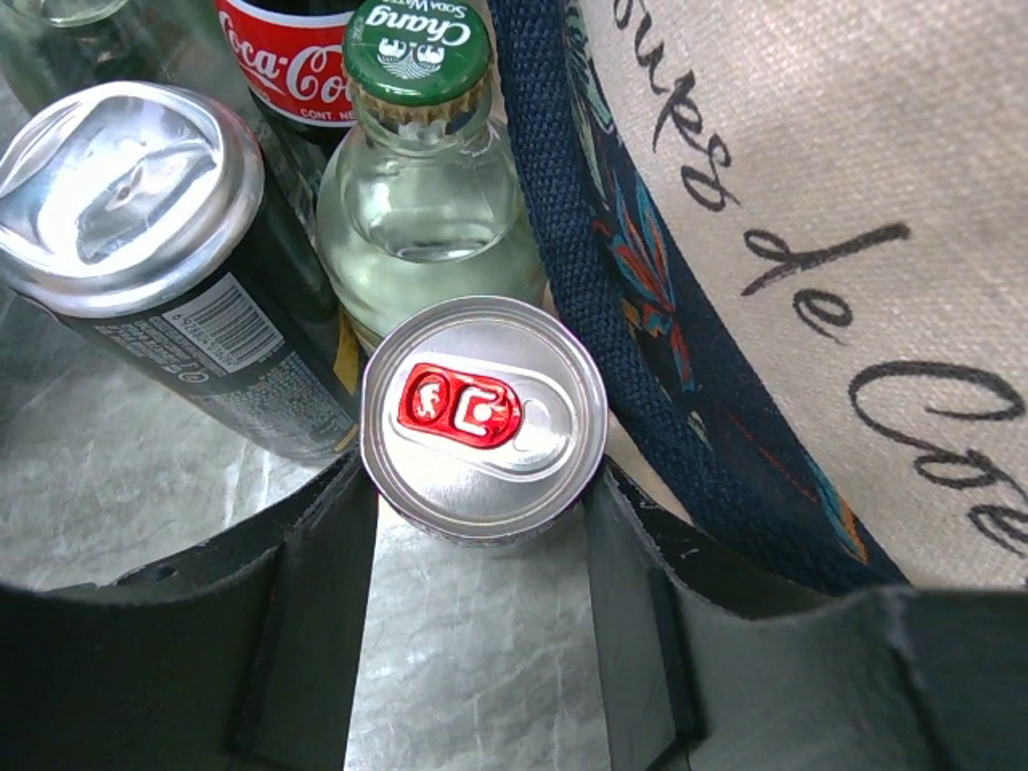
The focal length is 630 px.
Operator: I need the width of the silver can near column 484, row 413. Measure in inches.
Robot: I'd put it at 1.9 in.
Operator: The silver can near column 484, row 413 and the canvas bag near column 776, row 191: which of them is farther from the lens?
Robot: The silver can is further away.
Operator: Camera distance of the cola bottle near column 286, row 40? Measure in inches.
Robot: It's 5.8 in away.
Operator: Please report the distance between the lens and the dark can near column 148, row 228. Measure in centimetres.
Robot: 12.0 cm or so.
